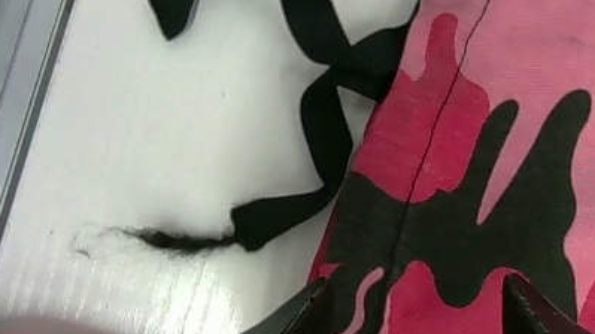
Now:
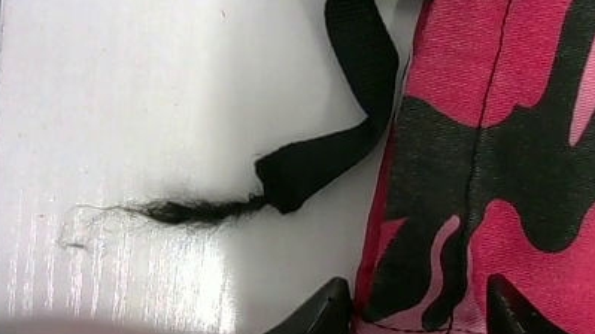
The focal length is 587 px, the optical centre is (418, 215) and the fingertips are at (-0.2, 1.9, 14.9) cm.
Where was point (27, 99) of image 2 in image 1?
[59, 141]
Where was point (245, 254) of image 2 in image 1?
[211, 281]
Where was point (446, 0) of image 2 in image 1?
[391, 106]
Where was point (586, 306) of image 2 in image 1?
out of view
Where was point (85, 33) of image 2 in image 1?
[115, 97]
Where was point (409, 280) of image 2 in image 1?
[337, 313]
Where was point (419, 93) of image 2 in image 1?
[363, 170]
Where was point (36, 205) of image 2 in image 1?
[49, 223]
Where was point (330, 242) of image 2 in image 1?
[277, 280]
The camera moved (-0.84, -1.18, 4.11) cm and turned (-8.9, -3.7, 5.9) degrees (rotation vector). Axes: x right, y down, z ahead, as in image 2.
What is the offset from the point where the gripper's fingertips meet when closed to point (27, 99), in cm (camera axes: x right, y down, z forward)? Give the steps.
In image 1: (59, 141)
Lens distortion: small
Corrected for the turn = (59, 141) rotated by (8.9, 3.7, -5.9) degrees = (90, 86)
Disparity in x = 90 - 27 = 63 px
Pixels from centre = 90 - 418 = -328 px
Depth = (focal length · move right - pixels from centre · move ahead) / disparity = (587 · (-0.84) - (-328) · 4.11) / 63 = (-493.08 - (-1348.08)) / 63 = 855 / 63 = 13.6 cm
Right of the camera = (x - centre x) · depth / focal length = (27 - 418) · 13.6 / 587 = -9.1 cm
Down from the camera = (y - centre y) · depth / focal length = (99 - 215) · 13.6 / 587 = -2.7 cm
Offset = (right, down, depth) - fingertips = (-9.1, -2.7, 13.6) - (-0.2, 1.9, 14.9) = (-8.9, -4.6, -1.3) cm
Between the fingers? no
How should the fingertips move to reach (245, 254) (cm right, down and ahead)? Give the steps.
In image 1: (211, 281)
Lens distortion: small
Corrected for the turn = (211, 281) rotated by (8.9, 3.7, -5.9) degrees = (257, 208)
Disparity in y = 208 - 254 = -46 px
Pixels from centre = 208 - 215 = -7 px
Depth = (focal length · move down - pixels from centre · move ahead) / disparity = (587 · (-1.18) - (-7) · 4.11) / (-46) = (-692.66 - (-28.77)) / (-46) = -663.89 / (-46) = 14.4 cm
Right of the camera = (x - centre x) · depth / focal length = (245 - 418) · 14.4 / 587 = -4.2 cm
Down from the camera = (y - centre y) · depth / focal length = (254 - 215) · 14.4 / 587 = 1.0 cm
Offset = (right, down, depth) - fingertips = (-4.2, 1.0, 14.4) - (-0.2, 1.9, 14.9) = (-4.0, -0.9, -0.5) cm
Between the fingers? maybe
